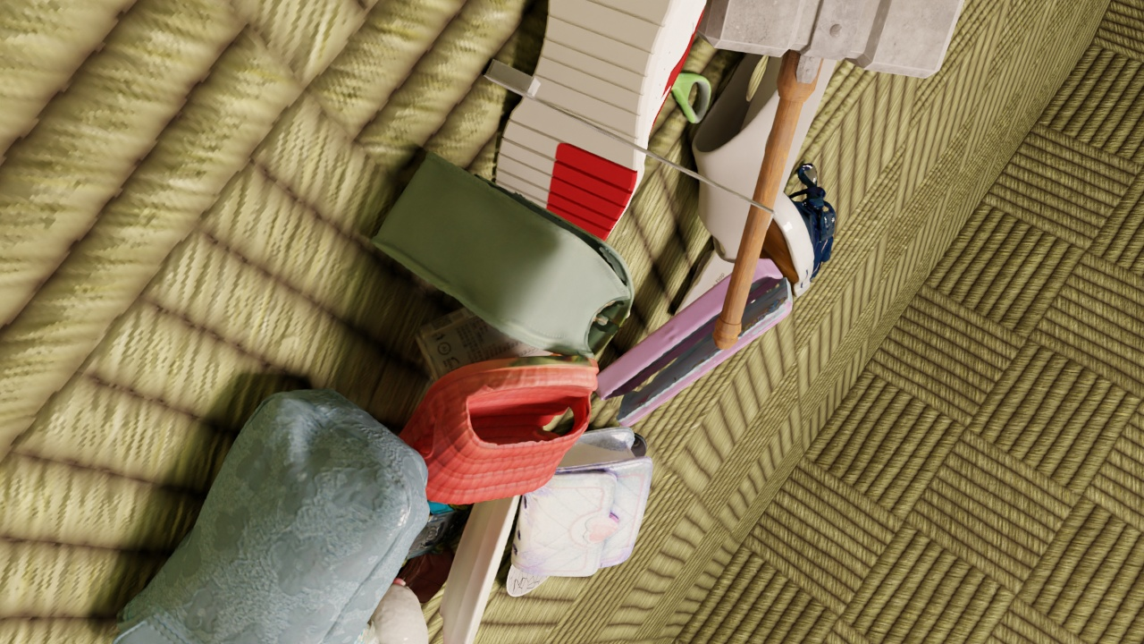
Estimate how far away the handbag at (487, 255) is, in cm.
46.4
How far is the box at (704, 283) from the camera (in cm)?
91.5
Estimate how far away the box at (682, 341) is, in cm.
80.2
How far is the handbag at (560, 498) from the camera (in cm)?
83.3
